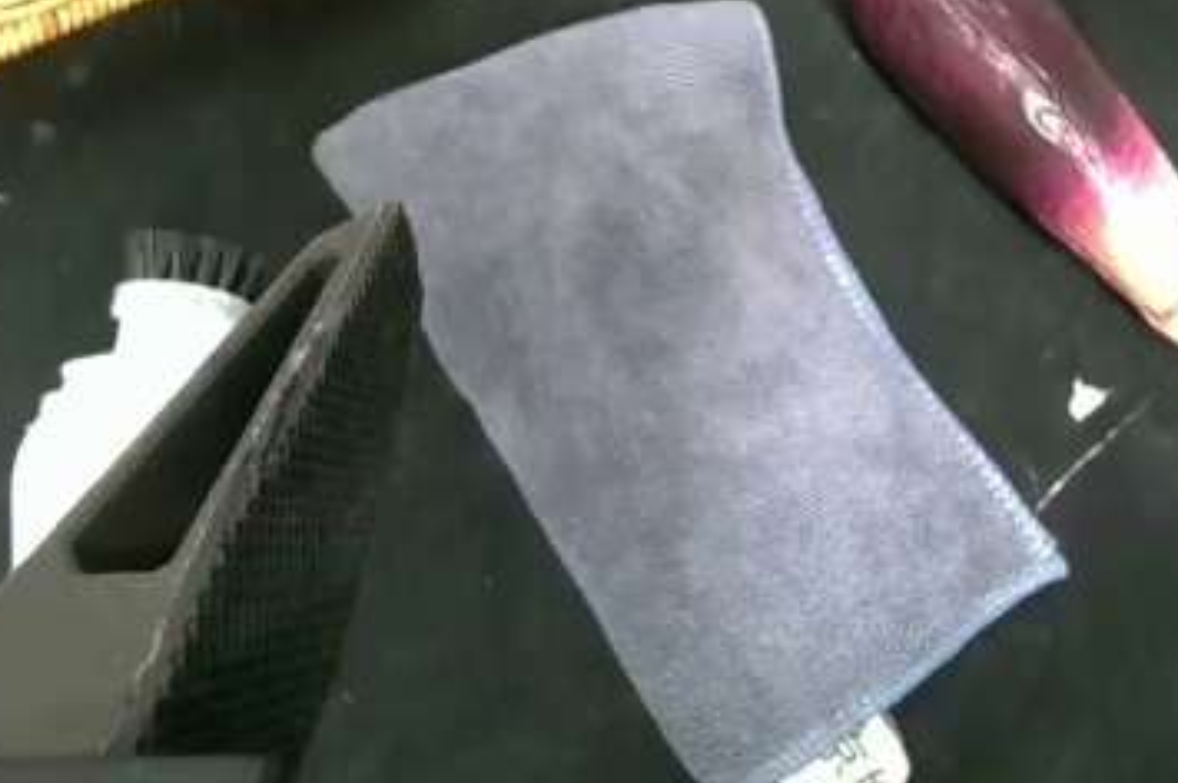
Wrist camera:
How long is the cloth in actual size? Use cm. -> 16.7
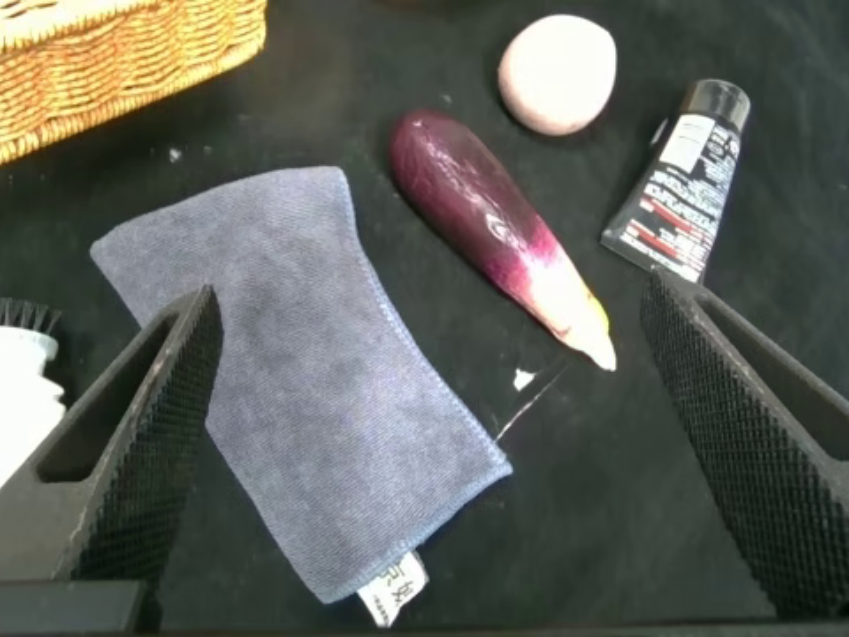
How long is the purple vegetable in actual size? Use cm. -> 17.1
